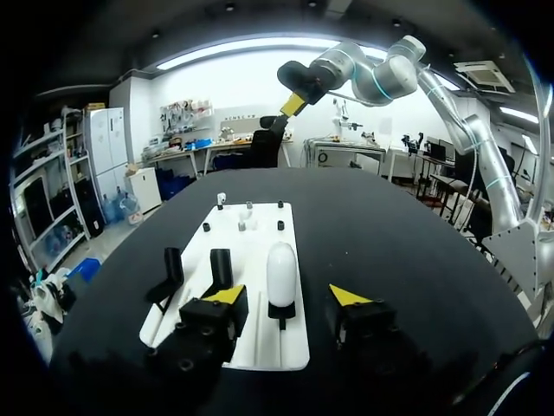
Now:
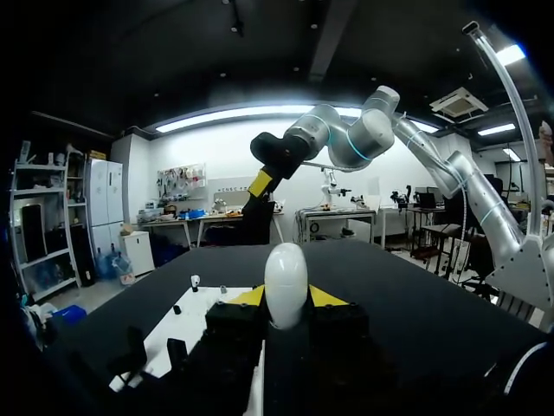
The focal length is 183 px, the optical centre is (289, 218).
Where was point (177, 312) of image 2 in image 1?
[207, 229]
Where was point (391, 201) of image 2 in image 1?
[402, 144]
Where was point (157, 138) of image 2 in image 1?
[159, 75]
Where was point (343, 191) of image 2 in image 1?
[354, 126]
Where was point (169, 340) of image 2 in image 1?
[212, 251]
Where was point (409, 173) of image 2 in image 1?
[423, 121]
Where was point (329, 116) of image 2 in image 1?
[355, 53]
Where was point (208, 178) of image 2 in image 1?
[214, 107]
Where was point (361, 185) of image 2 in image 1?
[373, 122]
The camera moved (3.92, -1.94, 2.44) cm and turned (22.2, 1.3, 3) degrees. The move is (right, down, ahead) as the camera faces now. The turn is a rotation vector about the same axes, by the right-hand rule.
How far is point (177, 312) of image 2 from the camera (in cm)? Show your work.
Match in image 1: (207, 229)
Lens distortion: too large to triangulate
Depth by eye: about 21.3 cm
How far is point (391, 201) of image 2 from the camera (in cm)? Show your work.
Match in image 1: (402, 144)
Lens distortion: too large to triangulate
Depth by eye: about 313.4 cm
